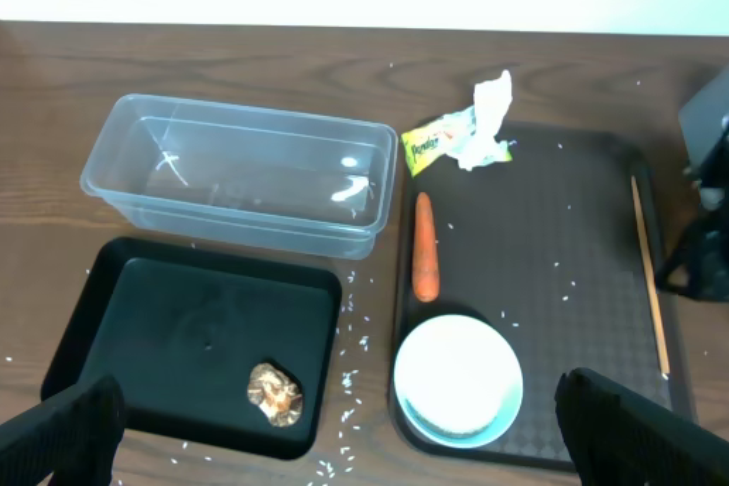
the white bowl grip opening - 119 mm.
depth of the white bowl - 461 mm.
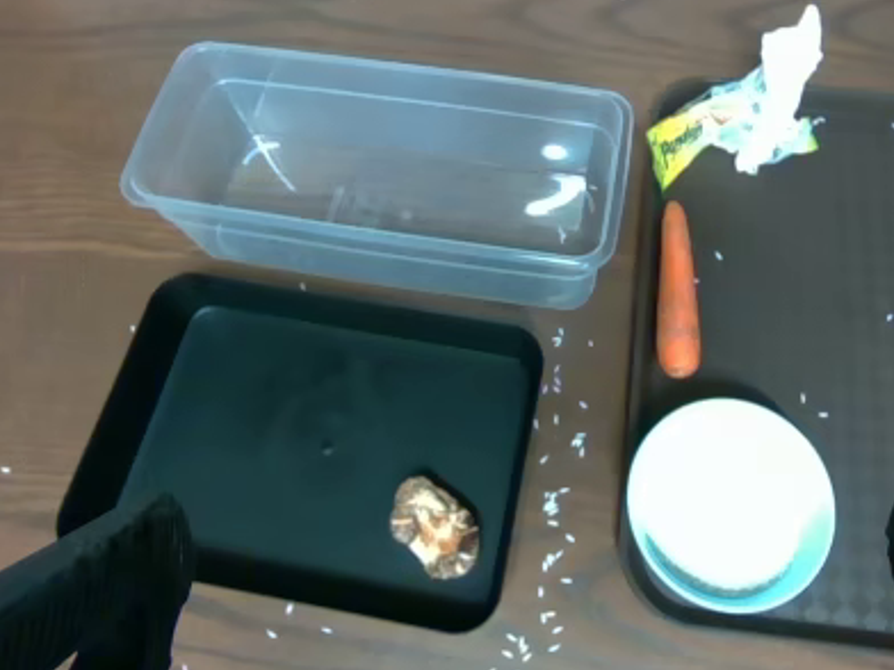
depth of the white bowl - 458 mm.
